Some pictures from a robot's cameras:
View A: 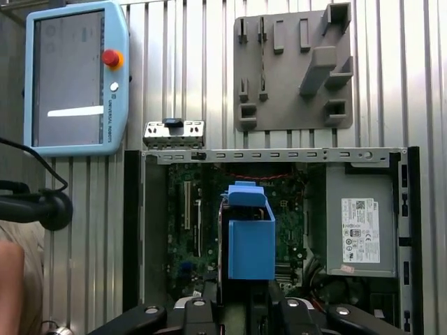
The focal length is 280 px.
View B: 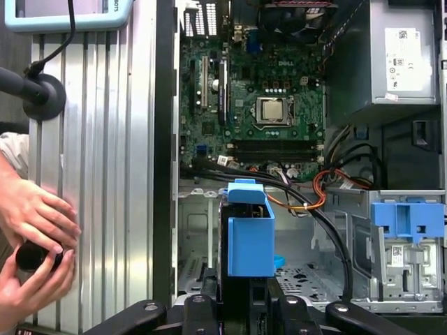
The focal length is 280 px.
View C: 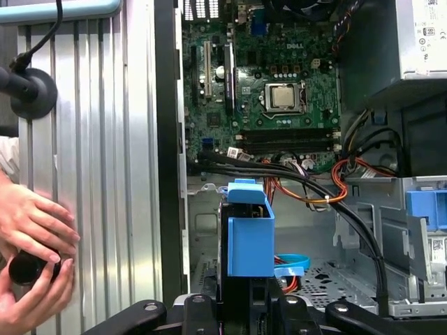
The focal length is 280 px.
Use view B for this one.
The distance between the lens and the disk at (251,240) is twelve centimetres.
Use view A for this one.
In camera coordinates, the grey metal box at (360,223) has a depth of thirty-three centimetres.
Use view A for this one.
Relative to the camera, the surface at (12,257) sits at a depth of sixty-one centimetres.
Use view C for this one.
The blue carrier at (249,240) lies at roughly eleven centimetres from the camera.
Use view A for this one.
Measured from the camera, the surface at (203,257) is fifty centimetres away.
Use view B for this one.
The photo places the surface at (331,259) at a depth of forty-four centimetres.
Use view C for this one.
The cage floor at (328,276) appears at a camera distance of thirty-nine centimetres.
